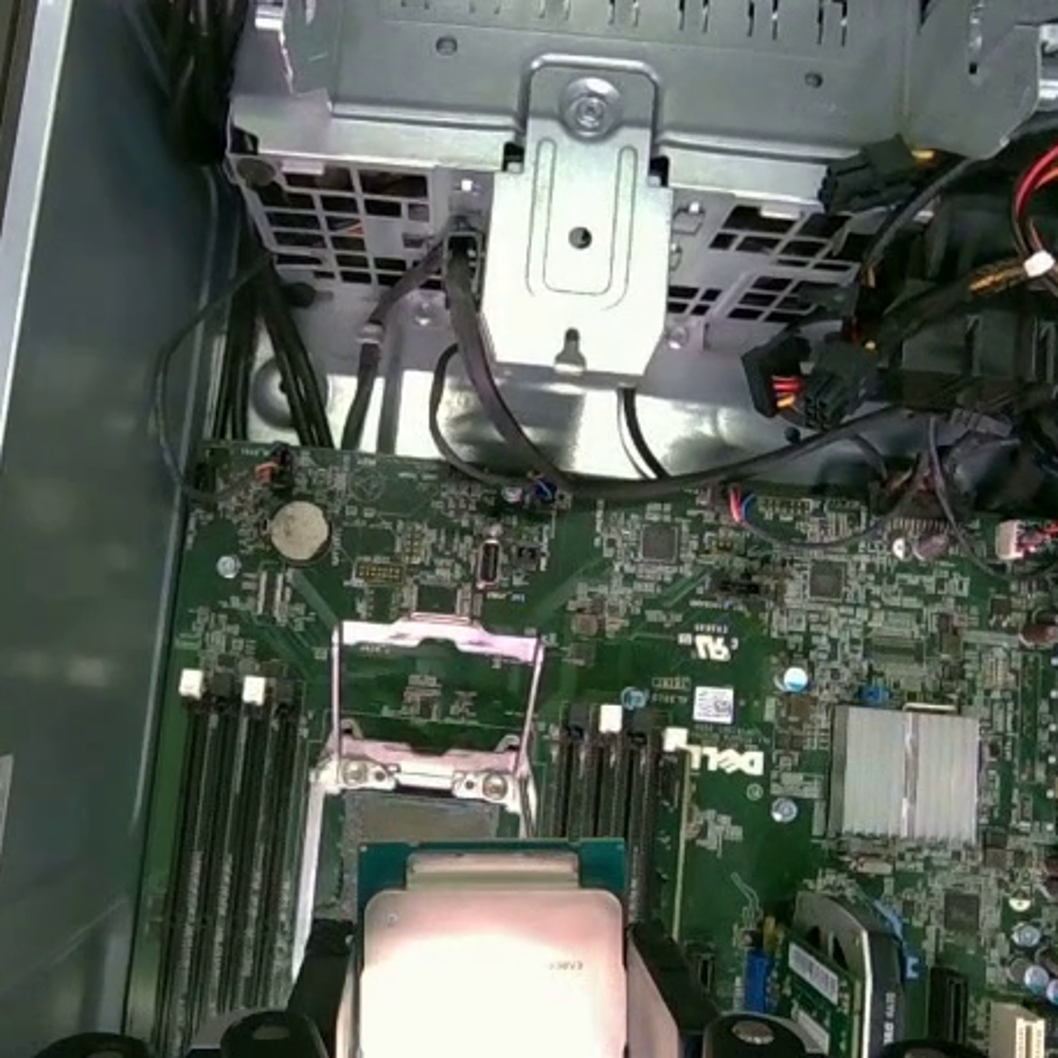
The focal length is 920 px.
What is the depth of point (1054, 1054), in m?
0.297
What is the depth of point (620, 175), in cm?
24.3
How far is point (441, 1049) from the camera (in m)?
0.143
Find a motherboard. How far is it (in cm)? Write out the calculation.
Position in the image: (421, 650)
Opposite edges: (160, 745), (1057, 783)
Size in pixels = sqrt((1057 - 160)^2 + (783 - 745)^2) = 898 px
Actual size: about 30.3 cm
Depth = focal length * actual size / size in pixels = 920 * 30.3 / 898 = 31.0 cm
